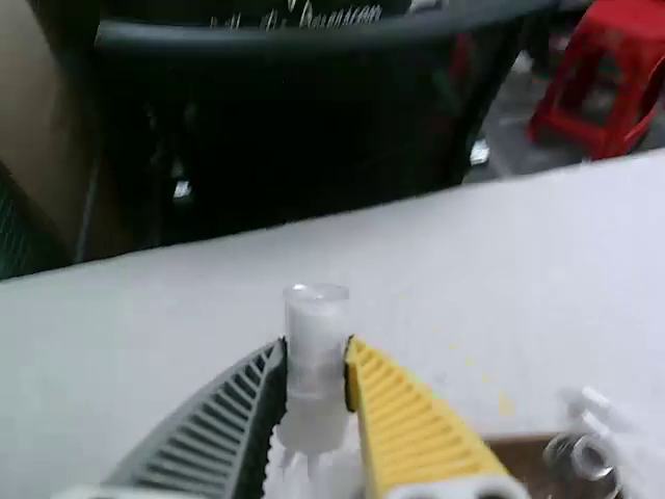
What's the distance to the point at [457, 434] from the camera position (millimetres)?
90 millimetres.
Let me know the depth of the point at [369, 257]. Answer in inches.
19.4 inches.
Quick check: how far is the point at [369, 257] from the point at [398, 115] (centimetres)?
20.2 centimetres.
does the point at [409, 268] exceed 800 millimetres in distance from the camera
No.
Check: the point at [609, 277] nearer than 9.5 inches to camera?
No.
